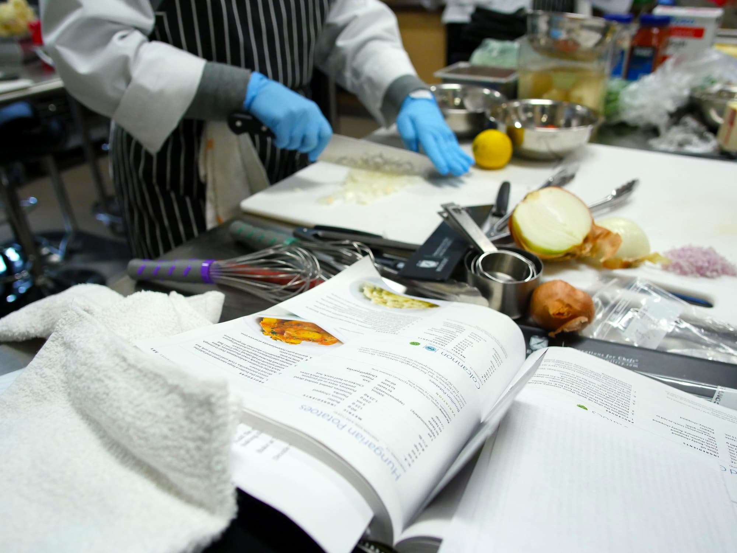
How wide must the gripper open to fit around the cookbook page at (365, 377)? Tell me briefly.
The cookbook page at (365, 377) has a width of 19.0 centimeters.

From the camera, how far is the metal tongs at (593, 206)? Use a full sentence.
The camera is separated from the metal tongs at (593, 206) by 73.8 centimeters.

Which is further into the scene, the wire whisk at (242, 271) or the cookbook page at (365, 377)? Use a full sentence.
Between the wire whisk at (242, 271) and the cookbook page at (365, 377), the more distant from the lens is the wire whisk.

